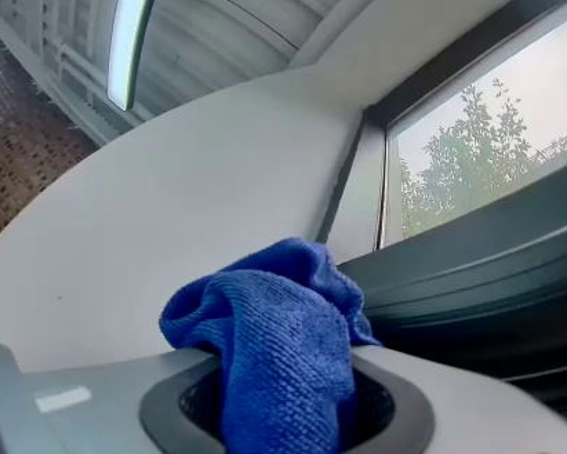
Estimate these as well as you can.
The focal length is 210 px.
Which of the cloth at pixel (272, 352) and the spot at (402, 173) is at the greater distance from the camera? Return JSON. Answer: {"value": "spot at (402, 173)"}
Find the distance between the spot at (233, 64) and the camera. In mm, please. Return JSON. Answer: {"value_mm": 1039}
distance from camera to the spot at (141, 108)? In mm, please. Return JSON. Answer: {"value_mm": 1167}
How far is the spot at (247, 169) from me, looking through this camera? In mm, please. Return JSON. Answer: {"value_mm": 282}
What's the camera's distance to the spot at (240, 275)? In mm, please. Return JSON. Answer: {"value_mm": 85}
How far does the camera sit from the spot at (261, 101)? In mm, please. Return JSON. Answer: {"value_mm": 380}
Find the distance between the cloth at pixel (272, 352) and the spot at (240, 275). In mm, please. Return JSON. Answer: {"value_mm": 34}
